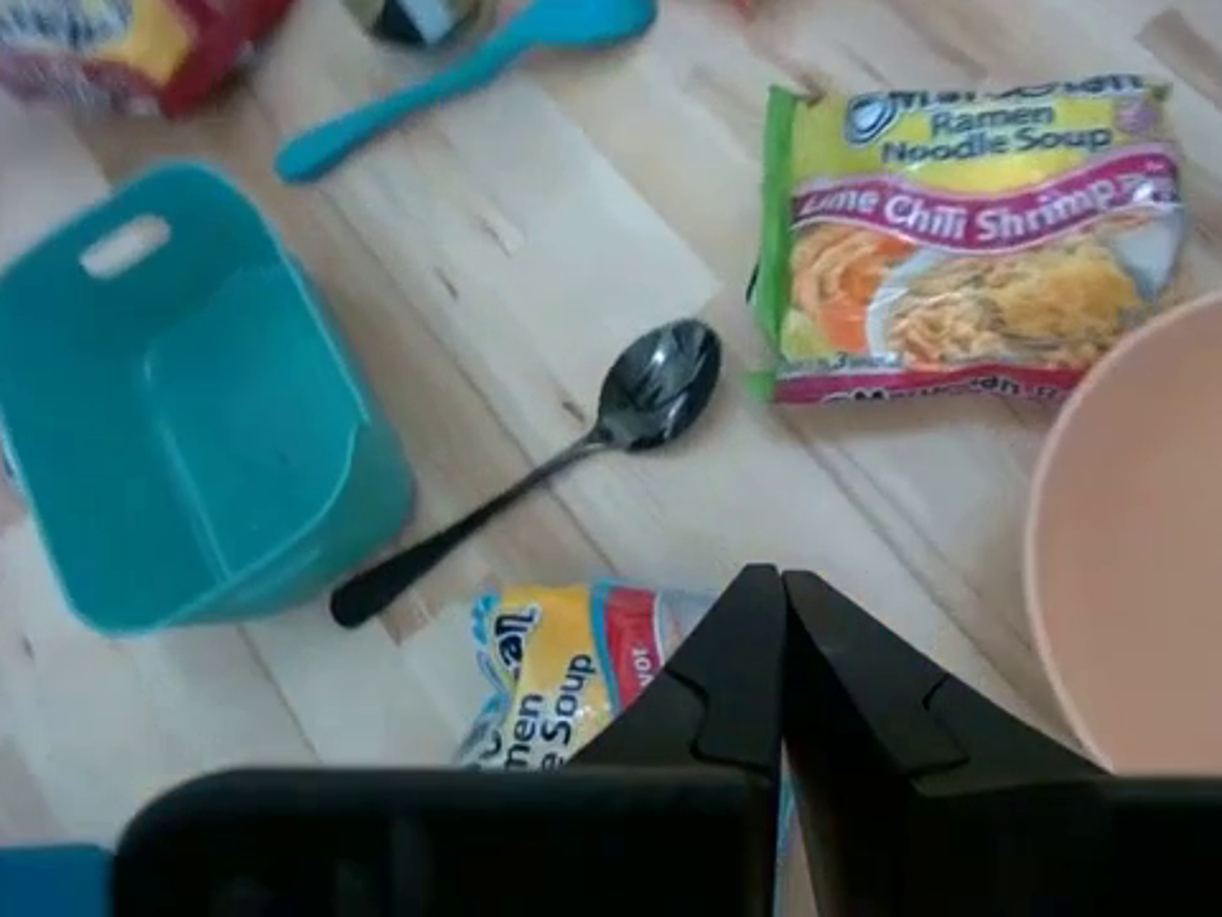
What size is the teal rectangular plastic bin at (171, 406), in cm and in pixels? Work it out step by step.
True size ≈ 16.0 cm
Edge pixels: (65, 225), (281, 606)
Size in the image = √((281 − 65)² + (606 − 225)²) = 438 px
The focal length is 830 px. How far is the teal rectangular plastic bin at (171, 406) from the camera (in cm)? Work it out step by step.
Distance from the camera = focal length × true size / size in the image = 830 × 16.0 / 438 = 30.3 cm
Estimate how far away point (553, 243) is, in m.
0.329
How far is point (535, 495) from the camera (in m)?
0.302
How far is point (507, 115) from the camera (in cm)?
34.8
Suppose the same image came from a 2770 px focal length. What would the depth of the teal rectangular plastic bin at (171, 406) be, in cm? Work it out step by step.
Distance from the camera = focal length × true size / size in the image = 2770 × 16.0 / 438 = 101.2 cm
